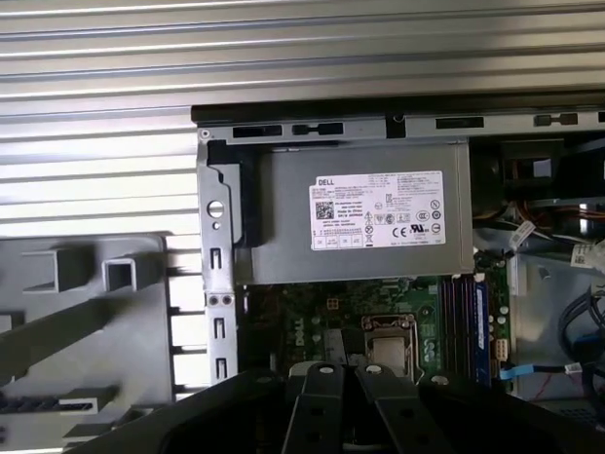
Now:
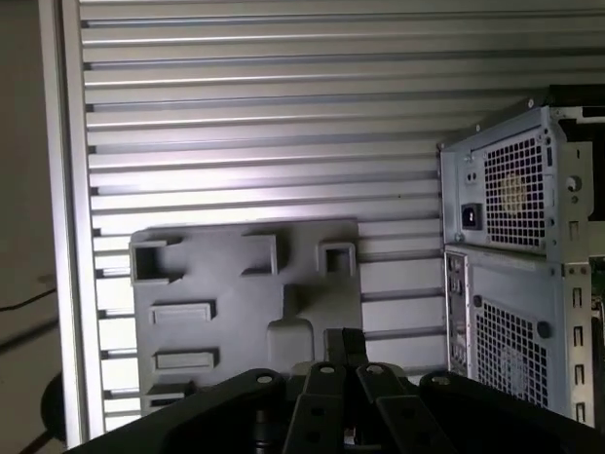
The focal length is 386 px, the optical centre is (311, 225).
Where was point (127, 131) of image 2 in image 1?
out of view
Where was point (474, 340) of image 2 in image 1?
hidden
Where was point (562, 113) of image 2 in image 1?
[211, 134]
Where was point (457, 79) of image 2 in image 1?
[266, 90]
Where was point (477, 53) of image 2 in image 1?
[287, 62]
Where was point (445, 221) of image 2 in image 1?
hidden
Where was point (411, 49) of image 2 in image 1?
[218, 60]
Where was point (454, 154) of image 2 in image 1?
hidden
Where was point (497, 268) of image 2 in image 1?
hidden
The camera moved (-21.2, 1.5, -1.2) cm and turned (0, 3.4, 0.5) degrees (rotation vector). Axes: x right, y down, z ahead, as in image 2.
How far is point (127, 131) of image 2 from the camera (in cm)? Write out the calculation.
In image 1: out of view, so can't triangulate
Estimated depth ≈ 36.7 cm
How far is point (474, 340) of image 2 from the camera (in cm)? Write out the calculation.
In image 1: hidden, so can't triangulate
Estimated depth ≈ 32.1 cm
